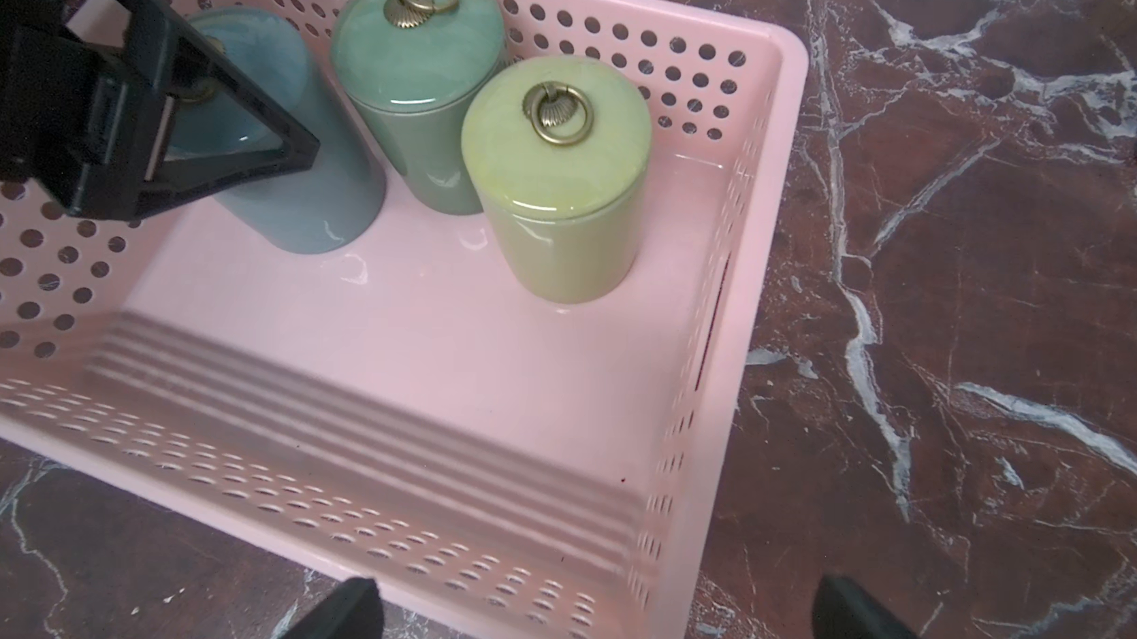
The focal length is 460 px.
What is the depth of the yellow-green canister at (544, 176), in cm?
18.5
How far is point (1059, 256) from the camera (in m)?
0.265
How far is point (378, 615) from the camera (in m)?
0.096
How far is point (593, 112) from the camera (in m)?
0.178
